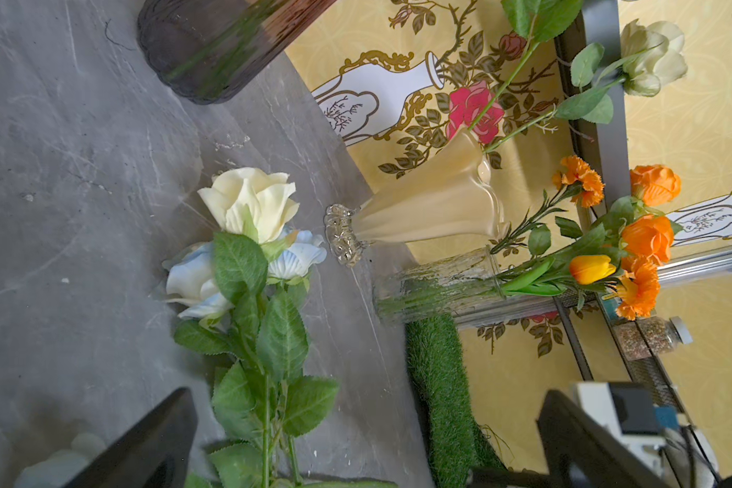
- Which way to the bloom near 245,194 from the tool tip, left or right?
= left
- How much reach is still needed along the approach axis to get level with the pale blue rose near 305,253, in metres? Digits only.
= 0.219
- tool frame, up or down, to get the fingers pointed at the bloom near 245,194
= down
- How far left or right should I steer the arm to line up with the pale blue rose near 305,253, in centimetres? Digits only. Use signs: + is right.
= -5.4
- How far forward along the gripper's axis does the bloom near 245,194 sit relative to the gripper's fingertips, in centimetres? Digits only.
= 18.6
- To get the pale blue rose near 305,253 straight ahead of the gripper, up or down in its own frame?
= down
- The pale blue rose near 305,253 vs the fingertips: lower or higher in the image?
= higher
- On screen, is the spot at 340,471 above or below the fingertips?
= below
